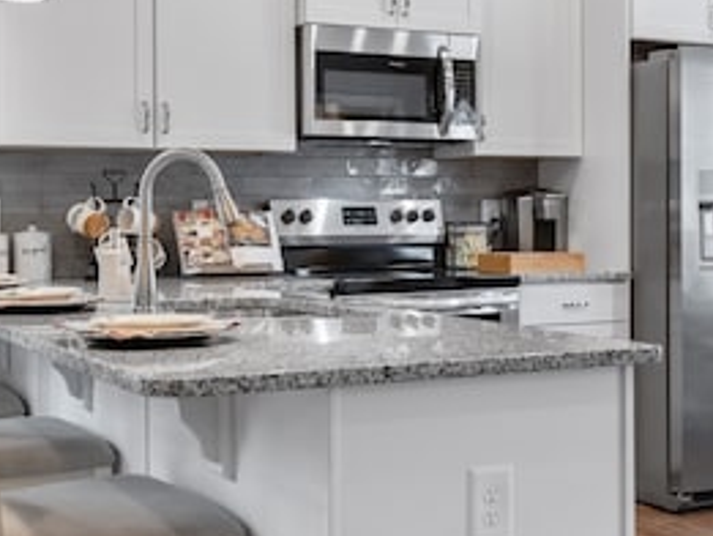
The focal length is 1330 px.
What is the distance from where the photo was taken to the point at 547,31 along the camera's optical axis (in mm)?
5283

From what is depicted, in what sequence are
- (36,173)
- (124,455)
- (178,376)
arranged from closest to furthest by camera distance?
1. (178,376)
2. (124,455)
3. (36,173)

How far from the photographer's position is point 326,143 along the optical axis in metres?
5.07

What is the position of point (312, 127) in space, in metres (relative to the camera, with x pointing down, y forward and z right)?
(-0.50, 4.72, -0.15)

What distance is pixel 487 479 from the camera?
2.09 metres

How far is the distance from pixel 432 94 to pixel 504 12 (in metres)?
0.51

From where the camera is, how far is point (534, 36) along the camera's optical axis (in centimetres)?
525

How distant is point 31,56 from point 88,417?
1.50 metres

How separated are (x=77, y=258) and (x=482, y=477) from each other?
2.87 metres

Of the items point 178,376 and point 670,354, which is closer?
point 178,376

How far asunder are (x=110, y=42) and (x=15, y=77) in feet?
1.11

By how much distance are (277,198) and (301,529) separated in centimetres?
303

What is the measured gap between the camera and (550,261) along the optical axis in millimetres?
5109

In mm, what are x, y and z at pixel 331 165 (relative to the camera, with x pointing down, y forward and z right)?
(-399, 5149, -94)

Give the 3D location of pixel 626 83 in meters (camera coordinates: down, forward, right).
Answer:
(-0.72, 5.12, 1.05)

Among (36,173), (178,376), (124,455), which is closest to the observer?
(178,376)

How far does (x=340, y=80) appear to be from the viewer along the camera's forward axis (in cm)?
475

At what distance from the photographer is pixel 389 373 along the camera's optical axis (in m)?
1.95

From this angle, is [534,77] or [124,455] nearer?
[124,455]

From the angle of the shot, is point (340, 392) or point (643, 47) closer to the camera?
point (340, 392)

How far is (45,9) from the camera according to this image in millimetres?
4289

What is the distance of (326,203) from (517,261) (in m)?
0.76

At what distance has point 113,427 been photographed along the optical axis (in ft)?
10.2
